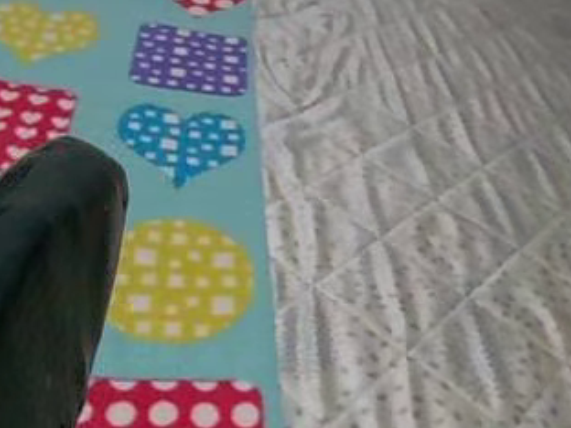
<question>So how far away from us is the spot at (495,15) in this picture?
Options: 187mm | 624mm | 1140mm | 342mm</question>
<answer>1140mm</answer>
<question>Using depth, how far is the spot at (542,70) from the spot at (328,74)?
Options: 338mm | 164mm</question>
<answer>338mm</answer>
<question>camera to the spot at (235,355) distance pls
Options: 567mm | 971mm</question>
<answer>567mm</answer>
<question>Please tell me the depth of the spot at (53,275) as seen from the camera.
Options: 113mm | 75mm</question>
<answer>75mm</answer>
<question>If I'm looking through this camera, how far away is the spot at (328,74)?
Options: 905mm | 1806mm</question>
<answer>905mm</answer>
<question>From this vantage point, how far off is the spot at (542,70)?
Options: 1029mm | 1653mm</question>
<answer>1029mm</answer>
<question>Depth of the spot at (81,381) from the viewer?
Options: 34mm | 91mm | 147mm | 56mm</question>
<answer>91mm</answer>
